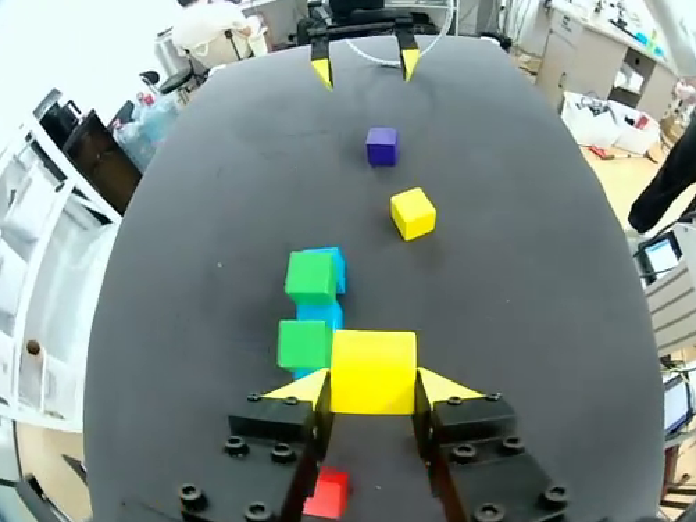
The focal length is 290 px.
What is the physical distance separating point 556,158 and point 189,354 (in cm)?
48.0

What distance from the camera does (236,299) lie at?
26.5 centimetres

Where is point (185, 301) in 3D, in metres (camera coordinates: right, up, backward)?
(-0.172, -0.042, -0.273)

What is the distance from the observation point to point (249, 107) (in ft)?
1.405

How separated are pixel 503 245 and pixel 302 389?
0.237 metres

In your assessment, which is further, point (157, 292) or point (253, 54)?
point (253, 54)

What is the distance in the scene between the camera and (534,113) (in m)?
0.337

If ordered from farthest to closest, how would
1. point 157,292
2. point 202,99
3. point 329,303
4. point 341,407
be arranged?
point 202,99
point 157,292
point 329,303
point 341,407

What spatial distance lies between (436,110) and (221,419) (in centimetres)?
44.2

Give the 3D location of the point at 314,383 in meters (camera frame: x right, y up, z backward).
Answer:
(-0.012, -0.041, -0.092)

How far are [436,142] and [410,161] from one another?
5.0 centimetres

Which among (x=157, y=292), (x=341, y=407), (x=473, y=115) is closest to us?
(x=341, y=407)

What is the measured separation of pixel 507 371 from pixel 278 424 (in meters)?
0.201

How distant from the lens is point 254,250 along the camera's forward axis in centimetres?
28.8

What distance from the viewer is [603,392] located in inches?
6.55

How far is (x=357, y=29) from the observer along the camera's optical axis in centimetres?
28.8

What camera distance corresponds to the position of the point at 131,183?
56.60 inches

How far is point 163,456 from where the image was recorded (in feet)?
0.647

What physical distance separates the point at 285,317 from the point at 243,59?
79.38 inches

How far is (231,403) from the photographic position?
219mm

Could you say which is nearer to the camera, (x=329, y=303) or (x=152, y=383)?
(x=329, y=303)

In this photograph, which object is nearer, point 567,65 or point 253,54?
point 567,65

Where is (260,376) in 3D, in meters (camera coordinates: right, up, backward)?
(-0.076, -0.098, -0.228)
